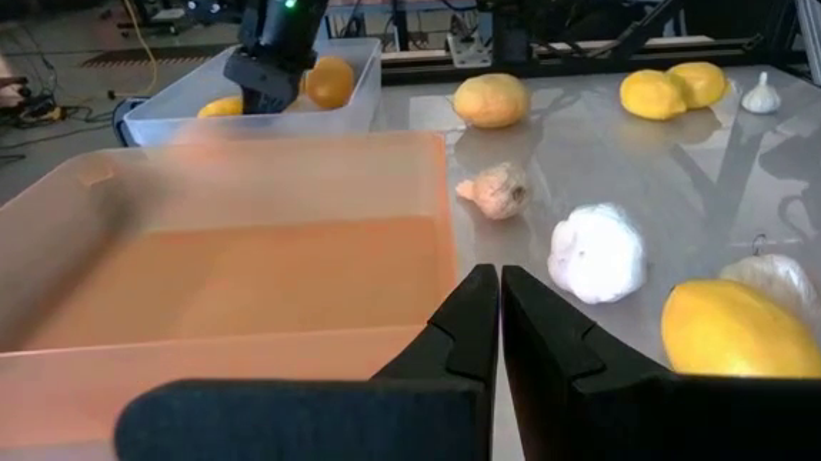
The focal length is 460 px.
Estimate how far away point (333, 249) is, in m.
0.32
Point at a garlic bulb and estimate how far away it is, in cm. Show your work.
Pixel: (597, 266)
Endpoints: (596, 204), (596, 301)
Apparent size = 301 - 204 = 97 px
Real size ≈ 5.4 cm
Depth = focal length · real size / apparent size = 460 · 5.4 / 97 = 25.6 cm
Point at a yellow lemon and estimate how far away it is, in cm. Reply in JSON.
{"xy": [734, 337], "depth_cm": 18.9}
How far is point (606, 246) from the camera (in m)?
0.25
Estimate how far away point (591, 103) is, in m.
0.53
